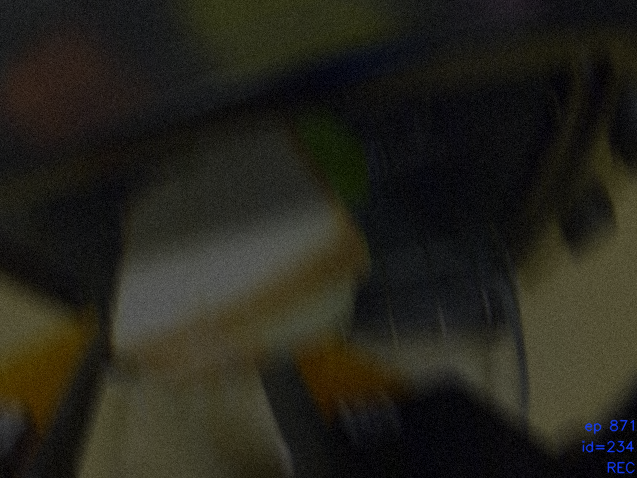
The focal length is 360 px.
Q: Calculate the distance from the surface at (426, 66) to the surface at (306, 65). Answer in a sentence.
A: The Euclidean distance from the surface at (426, 66) to the surface at (306, 65) measures 2.9cm.
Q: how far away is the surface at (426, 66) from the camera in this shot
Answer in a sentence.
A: The distance between the lens and the surface at (426, 66) is 7.1cm.
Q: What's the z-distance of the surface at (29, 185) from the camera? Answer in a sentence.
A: The surface at (29, 185) sits 7.2cm from the camera.
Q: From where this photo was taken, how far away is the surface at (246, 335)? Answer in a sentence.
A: The surface at (246, 335) sits 11.4cm from the camera.
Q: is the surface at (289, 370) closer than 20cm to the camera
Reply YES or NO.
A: YES
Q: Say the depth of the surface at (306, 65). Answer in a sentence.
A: Looking through the camera, the surface at (306, 65) is about 6.7cm away.
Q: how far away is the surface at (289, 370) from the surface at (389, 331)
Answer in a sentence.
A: The surface at (389, 331) and the surface at (289, 370) sit about 10.9cm from each other.
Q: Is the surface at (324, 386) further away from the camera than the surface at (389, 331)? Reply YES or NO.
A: NO
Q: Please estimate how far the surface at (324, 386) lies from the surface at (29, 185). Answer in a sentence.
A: A straight line from the surface at (324, 386) to the surface at (29, 185) would be 11.2cm long.
